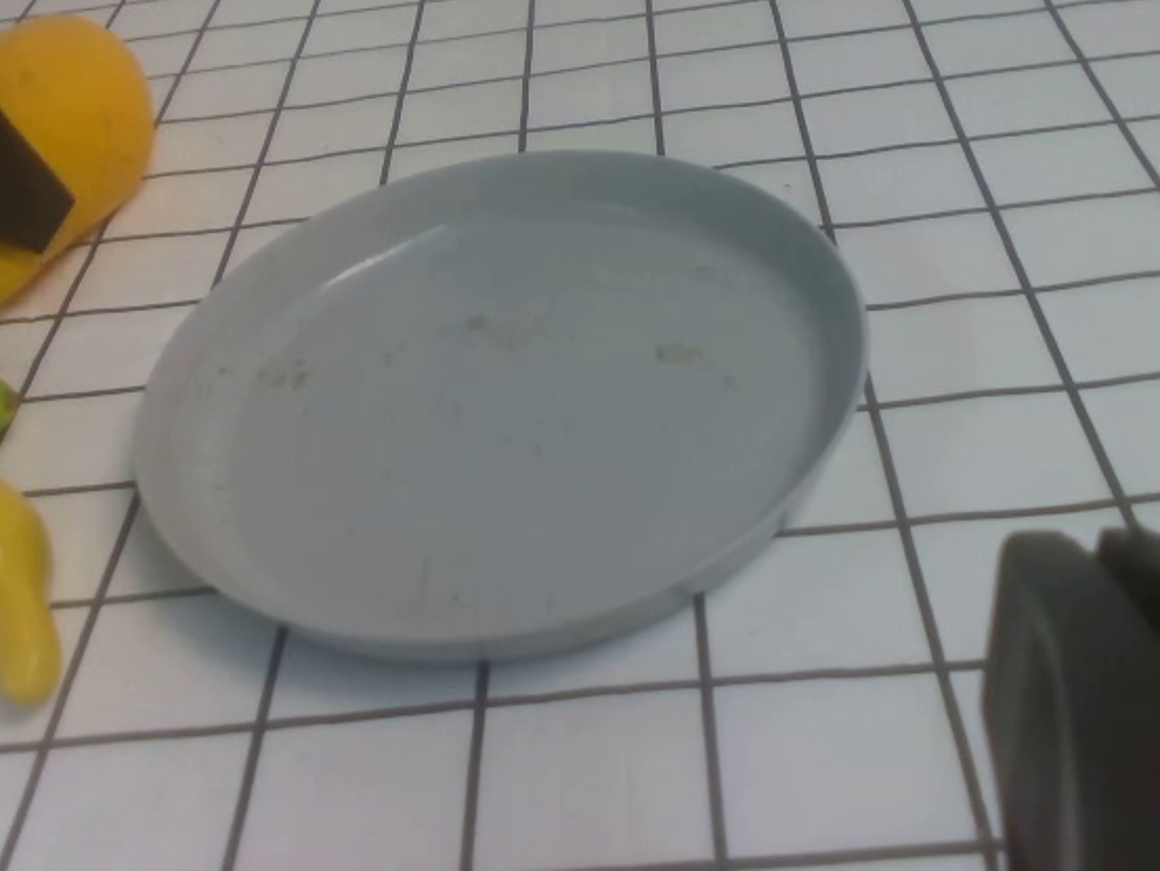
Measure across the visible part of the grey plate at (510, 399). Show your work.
Actual size ~ 19.6 cm
Opposite edges: (141, 406), (854, 406)
Apparent size = 854 - 141 = 713 px
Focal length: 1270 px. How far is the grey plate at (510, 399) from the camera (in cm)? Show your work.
Depth = focal length * actual size / apparent size = 1270 * 19.6 / 713 = 34.9 cm
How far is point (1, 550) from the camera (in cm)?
31.6
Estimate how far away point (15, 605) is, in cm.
31.1
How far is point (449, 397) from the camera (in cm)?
36.9
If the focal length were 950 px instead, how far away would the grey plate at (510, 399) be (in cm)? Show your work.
Depth = focal length * actual size / apparent size = 950 * 19.6 / 713 = 26.1 cm
